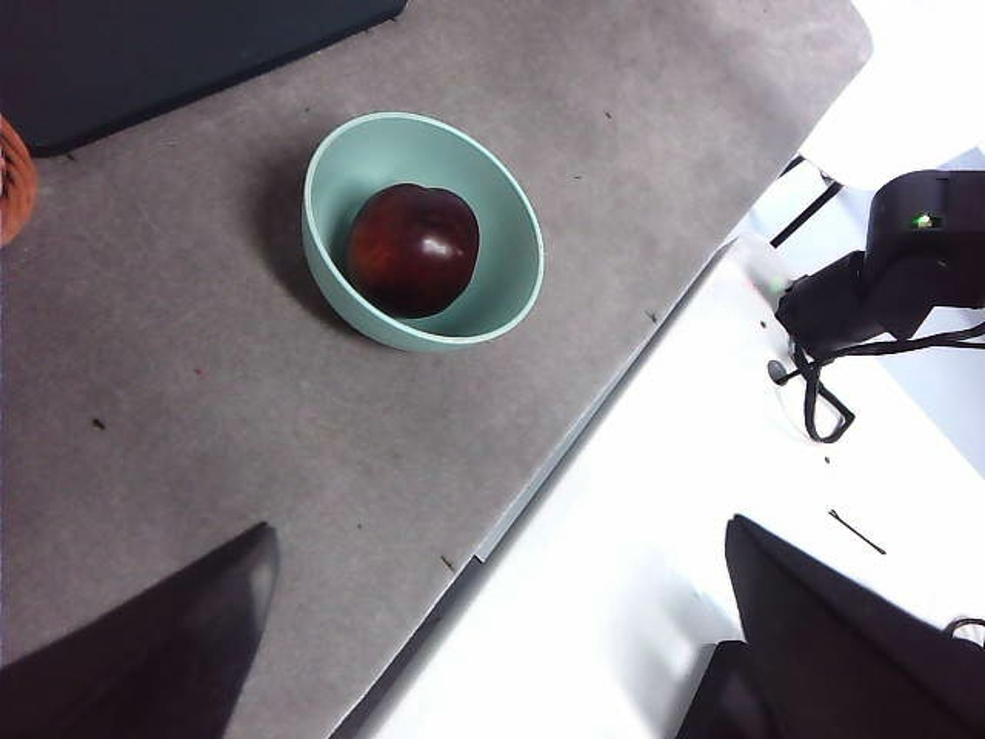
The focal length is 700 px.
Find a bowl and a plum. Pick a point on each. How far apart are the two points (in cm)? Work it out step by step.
Bowl: pixel (331, 171), depth ≈ 32.7 cm
Plum: pixel (411, 248), depth ≈ 31.6 cm
Offset across the image ≈ 5.4 cm
Depth offset = 32.7 − 31.6 = 1.1 cm
Total distance = √(offset across the image² + depth offset²) = √(5.4² + 1.1²) = 5.5 cm
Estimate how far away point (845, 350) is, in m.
0.491
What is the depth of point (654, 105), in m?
0.544
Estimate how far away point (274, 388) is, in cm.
31.7
